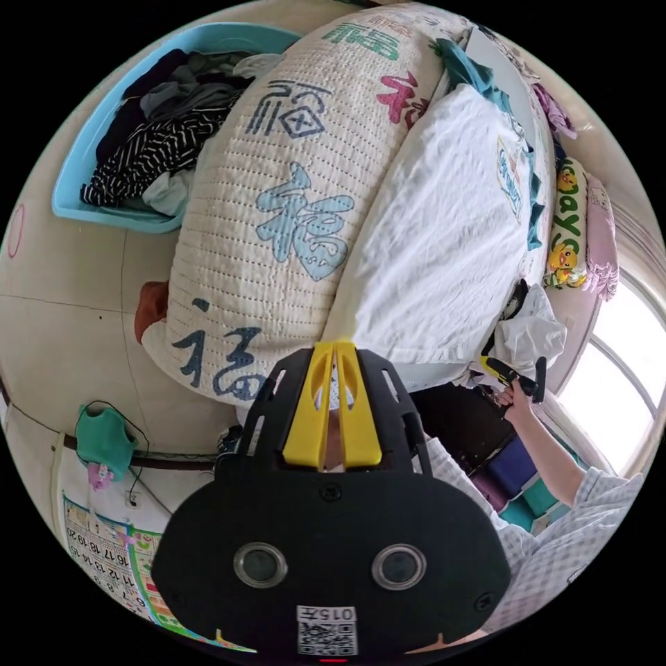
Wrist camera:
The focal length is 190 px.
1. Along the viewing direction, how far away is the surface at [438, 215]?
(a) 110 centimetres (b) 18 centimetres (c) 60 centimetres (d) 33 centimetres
b
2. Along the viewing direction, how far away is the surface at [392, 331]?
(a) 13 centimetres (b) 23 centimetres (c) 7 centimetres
b
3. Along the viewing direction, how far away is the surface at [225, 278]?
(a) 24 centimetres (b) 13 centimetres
b
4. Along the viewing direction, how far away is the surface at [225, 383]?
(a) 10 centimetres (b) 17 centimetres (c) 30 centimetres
b
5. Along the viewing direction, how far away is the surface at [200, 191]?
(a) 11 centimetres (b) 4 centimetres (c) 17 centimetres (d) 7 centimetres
a
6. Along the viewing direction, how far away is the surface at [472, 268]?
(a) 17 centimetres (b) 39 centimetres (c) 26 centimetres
c
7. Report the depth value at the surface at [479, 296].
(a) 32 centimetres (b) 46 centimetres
a
